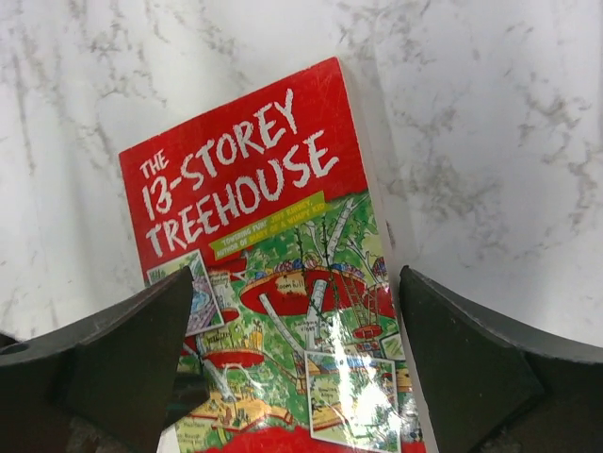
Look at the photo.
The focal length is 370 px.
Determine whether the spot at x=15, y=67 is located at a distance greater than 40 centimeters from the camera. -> No
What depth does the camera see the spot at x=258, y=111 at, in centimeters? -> 15.4 centimeters
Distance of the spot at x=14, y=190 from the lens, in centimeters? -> 26.5 centimeters
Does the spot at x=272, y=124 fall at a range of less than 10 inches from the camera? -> Yes
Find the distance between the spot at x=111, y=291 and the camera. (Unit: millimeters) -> 229 millimeters
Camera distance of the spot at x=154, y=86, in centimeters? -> 20.2 centimeters
